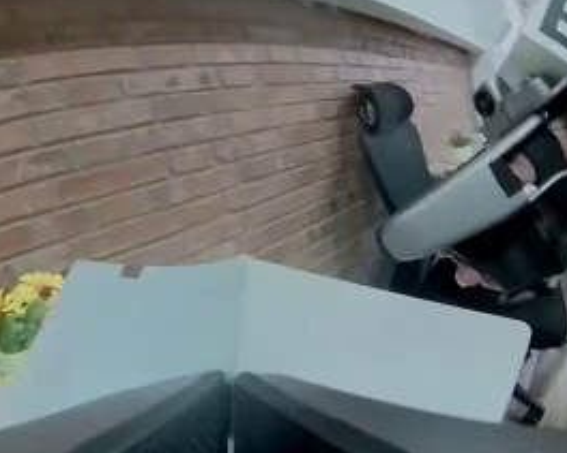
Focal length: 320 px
Please report the distance between the lens and the point at [168, 76]. I need it in inches.

24.5 inches.

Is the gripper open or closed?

The gripper looks closed, with its two fingers almost touching.

I'd like the distance from the camera to the point at [361, 224]. I need it in inches.

47.2 inches.

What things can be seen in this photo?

There is a brick wall, a black office chair, a pale flat surface, yellow flowers, and the dark gripper fingers.

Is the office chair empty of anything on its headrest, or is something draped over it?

The headrest is bare, with nothing draped over it.

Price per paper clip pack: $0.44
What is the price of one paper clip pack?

$0.44 per pack

